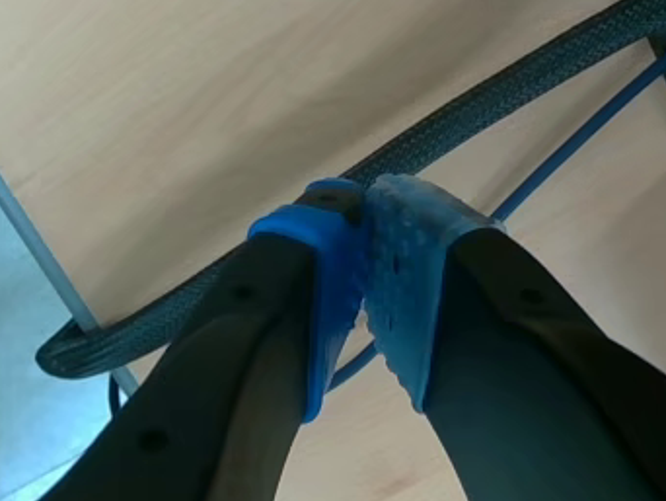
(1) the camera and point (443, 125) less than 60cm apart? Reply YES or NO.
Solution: YES.
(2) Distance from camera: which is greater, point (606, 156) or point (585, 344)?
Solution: Point (606, 156).
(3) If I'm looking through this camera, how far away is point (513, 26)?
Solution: 27.9cm.
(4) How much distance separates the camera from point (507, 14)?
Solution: 27.7cm.
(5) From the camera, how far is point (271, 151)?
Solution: 28.4cm.
